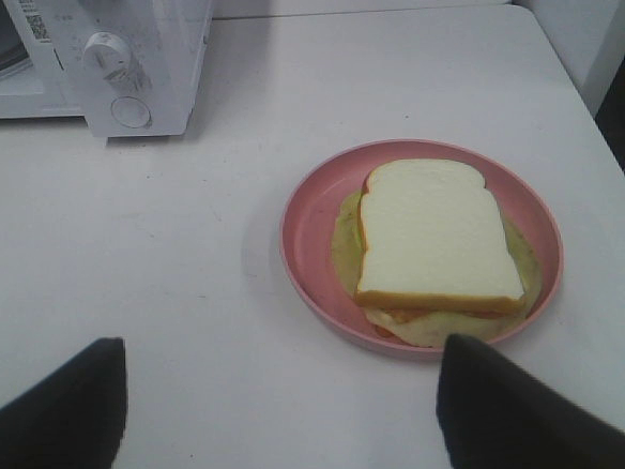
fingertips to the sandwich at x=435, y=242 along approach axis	24.8 centimeters
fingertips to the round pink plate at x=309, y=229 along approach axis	32.2 centimeters
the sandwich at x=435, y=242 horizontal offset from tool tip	right 11.3 centimeters
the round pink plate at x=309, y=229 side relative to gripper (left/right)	right
